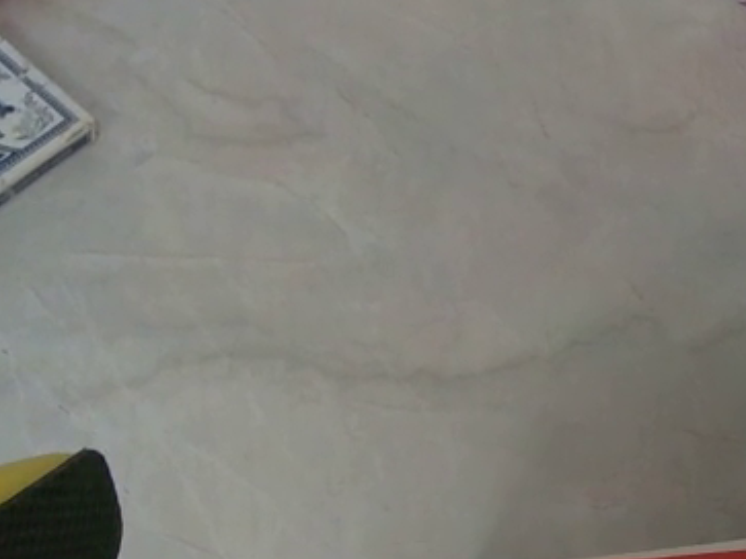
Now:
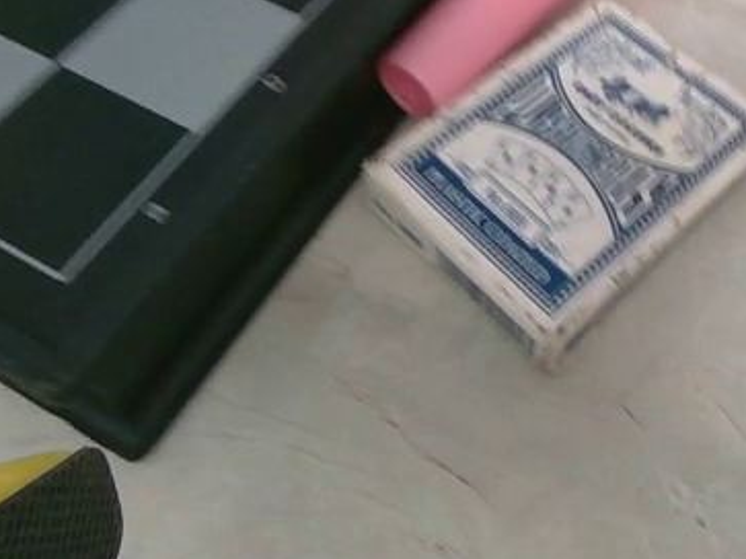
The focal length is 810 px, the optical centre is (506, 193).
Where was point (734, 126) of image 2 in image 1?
[59, 120]
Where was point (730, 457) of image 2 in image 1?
[31, 315]
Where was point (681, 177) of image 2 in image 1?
[12, 154]
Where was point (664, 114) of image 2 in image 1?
[10, 111]
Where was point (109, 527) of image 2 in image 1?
on the gripper
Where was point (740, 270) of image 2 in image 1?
[64, 207]
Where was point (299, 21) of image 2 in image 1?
out of view
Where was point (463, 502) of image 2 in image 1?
out of view
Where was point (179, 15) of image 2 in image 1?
out of view
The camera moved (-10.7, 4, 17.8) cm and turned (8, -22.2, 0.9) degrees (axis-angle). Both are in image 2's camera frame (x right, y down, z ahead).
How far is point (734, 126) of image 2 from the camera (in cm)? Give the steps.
Match in image 1: (59, 120)
Lens distortion: small
With the camera's turn undone = (59, 120) rotated by (-8, 22.2, -0.9) degrees = (412, 240)
Disparity in x = 412 - 734 = -322 px
Pixels from centre = 412 - 506 = -94 px
Depth = (focal length * move right - pixels from centre * move ahead) / disparity = (810 * (-10.7) - (-94) * 17.8) / (-322) = (-8667 - (-1673.2)) / (-322) = -6993.8 / (-322) = 21.7 cm
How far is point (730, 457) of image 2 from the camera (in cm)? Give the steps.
Match in image 1: (31, 315)
Lens distortion: small
With the camera's turn undone = (31, 315) rotated by (-8, 22.2, -0.9) degrees = (385, 415)
Disparity in x = 385 - 730 = -345 px
Pixels from centre = 385 - 506 = -121 px
Depth = (focal length * move right - pixels from centre * move ahead) / disparity = (810 * (-10.7) - (-121) * 17.8) / (-345) = (-8667 - (-2153.8)) / (-345) = -6513.2 / (-345) = 18.9 cm
